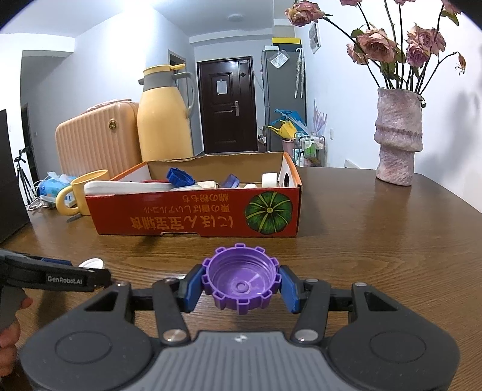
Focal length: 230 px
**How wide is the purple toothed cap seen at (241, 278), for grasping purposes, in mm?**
approx. 46 millimeters

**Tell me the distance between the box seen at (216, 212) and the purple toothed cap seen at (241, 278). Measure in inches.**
approx. 5.9 inches

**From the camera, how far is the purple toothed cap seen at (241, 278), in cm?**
approx. 14.4 centimeters

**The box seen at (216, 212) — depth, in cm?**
approx. 28.2 centimeters

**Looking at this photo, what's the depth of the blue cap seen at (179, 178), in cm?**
approx. 37.8 centimeters

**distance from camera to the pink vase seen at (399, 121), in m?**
approx. 0.388 meters

